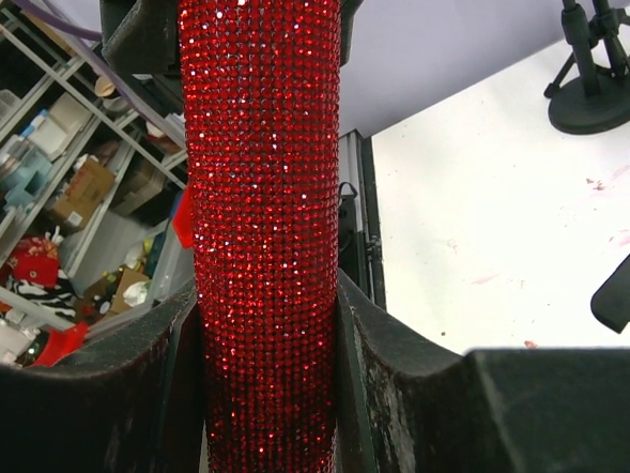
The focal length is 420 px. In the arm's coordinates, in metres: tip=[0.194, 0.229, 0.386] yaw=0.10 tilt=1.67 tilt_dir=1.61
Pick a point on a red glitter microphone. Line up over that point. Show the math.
Red glitter microphone: at (258, 20)
Going straight down, the gripper lands: below the image
Error right in the image ~ 0.051 m
Error up in the image ~ -0.007 m, after correcting for the viewing angle (in raw pixels, the point is above the landing spot)
Image right, in the arm's axes = (cos(yaw), sin(yaw)) = (cos(0.10), sin(0.10)) = (0.995, 0.100)
Image up, in the arm's axes = (-sin(yaw), cos(yaw)) = (-0.100, 0.995)
Move = error right * image right + error up * image up = 0.051 * (0.995, 0.100) + (-0.007) * (-0.100, 0.995) = (0.051, -0.002) m
Goal = tip + move = (0.194, 0.229) + (0.051, -0.002) = (0.245, 0.227) m
Length of the move = sqrt(0.051**2 + (-0.002)**2) = 0.051 m
Already lined up (within 0.02 m)? 0.051 >= 0.02, so no
